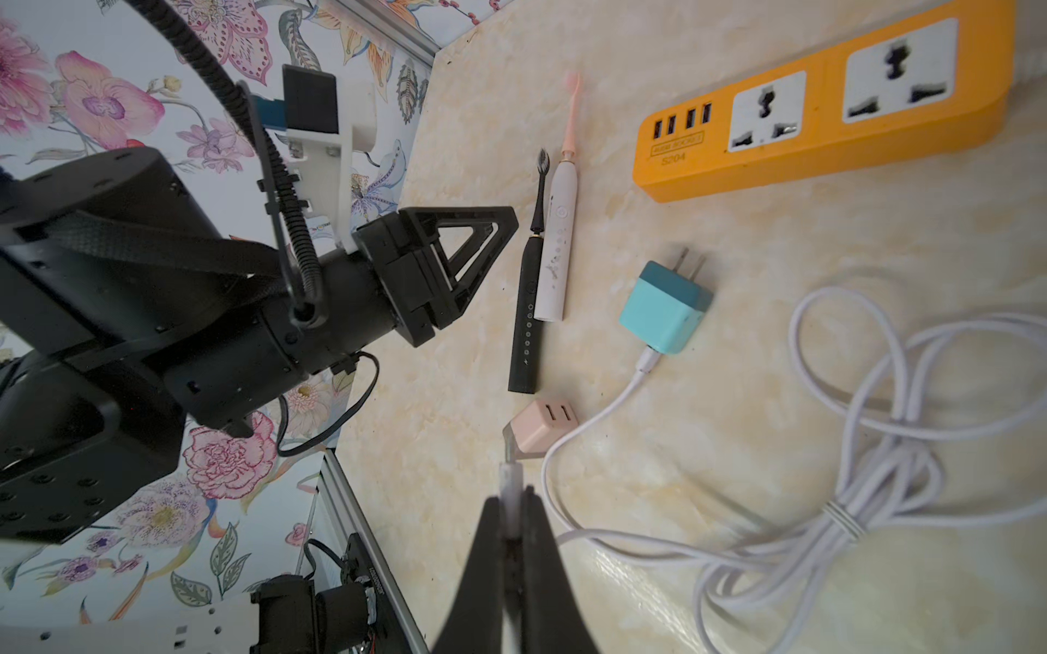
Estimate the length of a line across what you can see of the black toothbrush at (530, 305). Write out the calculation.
Real span ≈ 21.3 cm
Edges: (521, 392), (547, 153)
Span in pixels = √((547 − 521)² + (392 − 153)²) = 240 px
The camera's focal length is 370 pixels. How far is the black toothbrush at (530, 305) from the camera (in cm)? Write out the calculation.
Depth = focal length × real span ÷ span in pixels = 370 × 21.3 ÷ 240 = 32.8 cm
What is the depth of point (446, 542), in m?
0.390
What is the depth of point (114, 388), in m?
0.154
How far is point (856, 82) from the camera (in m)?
0.171
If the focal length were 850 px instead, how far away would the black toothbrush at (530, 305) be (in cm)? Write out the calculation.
Depth = focal length × real span ÷ span in pixels = 850 × 21.3 ÷ 240 = 75.4 cm
